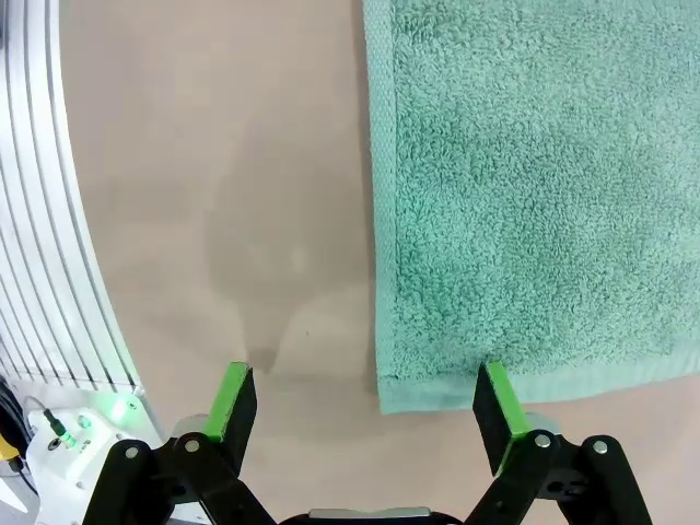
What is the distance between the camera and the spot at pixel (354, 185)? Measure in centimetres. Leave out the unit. 12.0
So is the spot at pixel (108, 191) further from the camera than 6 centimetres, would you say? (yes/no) yes
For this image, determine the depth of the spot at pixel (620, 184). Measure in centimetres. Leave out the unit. 11.4
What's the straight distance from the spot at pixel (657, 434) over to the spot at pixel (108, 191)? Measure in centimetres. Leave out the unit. 29.7
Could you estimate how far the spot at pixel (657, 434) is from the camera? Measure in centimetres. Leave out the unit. 16.6
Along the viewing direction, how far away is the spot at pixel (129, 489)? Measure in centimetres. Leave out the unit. 7.1
